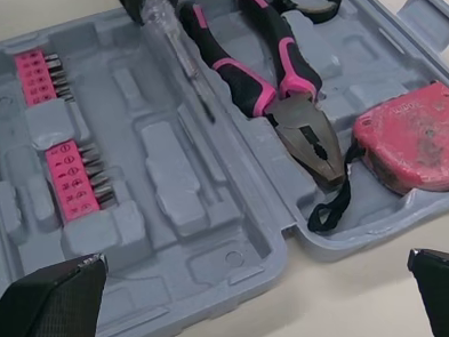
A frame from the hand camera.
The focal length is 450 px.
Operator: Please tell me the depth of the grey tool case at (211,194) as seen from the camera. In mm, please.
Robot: Close to 212 millimetres.
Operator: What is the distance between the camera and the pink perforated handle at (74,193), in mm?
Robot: It's about 210 millimetres away.
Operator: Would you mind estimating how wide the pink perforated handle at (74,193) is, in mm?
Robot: It's about 16 millimetres across.
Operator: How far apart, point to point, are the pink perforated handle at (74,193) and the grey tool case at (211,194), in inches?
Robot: Straight line: 2.5 inches.
